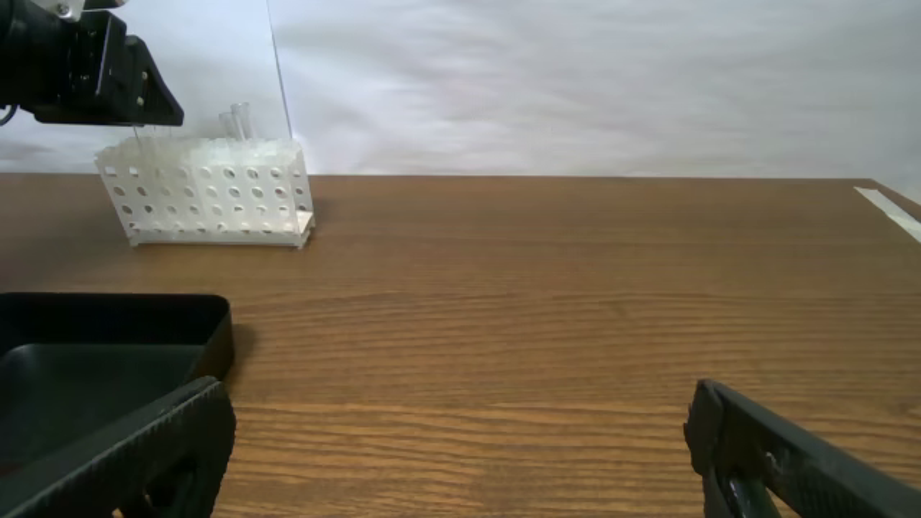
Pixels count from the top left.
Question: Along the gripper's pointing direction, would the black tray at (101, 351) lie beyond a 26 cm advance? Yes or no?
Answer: No

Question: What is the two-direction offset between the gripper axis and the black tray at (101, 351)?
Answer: Left: 26.6 cm; down: 14.6 cm

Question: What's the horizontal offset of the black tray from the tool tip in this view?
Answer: Left: 26.6 cm

